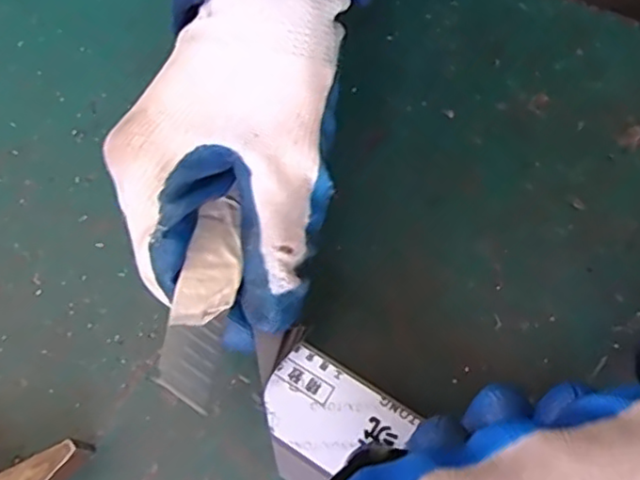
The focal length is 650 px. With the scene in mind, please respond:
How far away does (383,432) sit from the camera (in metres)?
0.220

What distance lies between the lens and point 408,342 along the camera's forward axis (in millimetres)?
265

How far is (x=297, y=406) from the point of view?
0.736ft

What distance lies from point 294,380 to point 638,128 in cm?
19.8

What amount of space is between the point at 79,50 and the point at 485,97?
0.198 meters

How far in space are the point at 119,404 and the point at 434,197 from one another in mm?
157

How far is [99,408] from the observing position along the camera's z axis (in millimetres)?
255

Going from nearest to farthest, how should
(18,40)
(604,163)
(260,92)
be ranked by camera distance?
(260,92) < (604,163) < (18,40)

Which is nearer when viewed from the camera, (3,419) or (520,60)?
(3,419)

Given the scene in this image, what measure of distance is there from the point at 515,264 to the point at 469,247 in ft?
0.066

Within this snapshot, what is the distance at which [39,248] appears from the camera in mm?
280

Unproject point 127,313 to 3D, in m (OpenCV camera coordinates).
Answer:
(-0.079, 0.030, 0.268)

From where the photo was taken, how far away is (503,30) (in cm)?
32.0

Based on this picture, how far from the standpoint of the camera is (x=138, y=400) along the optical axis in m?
0.255

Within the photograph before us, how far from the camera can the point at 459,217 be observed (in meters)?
0.284

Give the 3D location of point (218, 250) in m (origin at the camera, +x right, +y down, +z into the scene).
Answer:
(-0.035, 0.004, 0.227)

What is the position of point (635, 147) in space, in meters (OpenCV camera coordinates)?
(0.143, -0.042, 0.295)

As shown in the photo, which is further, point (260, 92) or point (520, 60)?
point (520, 60)

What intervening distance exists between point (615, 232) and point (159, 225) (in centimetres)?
19.2

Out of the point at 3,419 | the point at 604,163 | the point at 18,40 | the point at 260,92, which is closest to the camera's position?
the point at 260,92

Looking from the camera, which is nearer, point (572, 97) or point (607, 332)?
point (607, 332)

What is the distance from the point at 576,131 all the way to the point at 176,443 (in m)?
0.220

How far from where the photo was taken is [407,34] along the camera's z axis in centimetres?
31.4
